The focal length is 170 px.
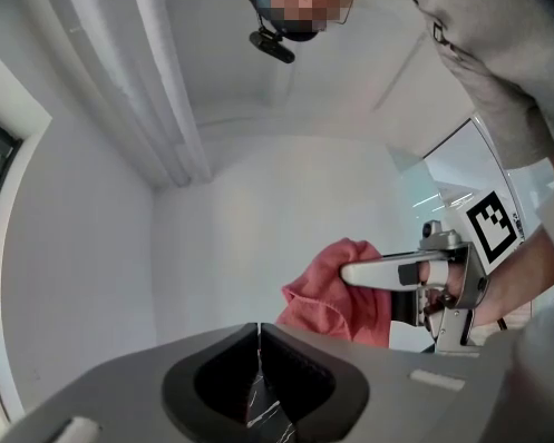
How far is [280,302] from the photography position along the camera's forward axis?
1060mm

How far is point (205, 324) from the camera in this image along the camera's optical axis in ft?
3.151

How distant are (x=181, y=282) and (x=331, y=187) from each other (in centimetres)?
134.4

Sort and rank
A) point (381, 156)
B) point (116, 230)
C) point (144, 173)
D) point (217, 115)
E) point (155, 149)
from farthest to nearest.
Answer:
point (381, 156), point (217, 115), point (144, 173), point (155, 149), point (116, 230)

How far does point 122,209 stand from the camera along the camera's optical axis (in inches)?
31.45

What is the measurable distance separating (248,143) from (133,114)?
887 millimetres

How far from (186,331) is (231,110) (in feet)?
5.917

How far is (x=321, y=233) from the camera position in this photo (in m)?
1.213

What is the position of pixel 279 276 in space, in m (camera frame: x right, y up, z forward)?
(0.019, -0.374, 1.102)

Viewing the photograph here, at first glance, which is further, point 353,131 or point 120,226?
point 353,131

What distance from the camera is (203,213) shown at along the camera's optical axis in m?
1.163

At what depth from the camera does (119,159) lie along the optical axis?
796mm

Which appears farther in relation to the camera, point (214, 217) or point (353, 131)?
point (353, 131)

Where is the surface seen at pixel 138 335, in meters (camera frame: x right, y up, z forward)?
(-0.856, -0.701, 0.697)

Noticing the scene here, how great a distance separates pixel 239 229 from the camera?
3.789ft

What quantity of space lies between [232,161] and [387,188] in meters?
1.359

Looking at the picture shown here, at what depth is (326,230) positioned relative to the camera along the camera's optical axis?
4.008ft

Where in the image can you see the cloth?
(342,295)
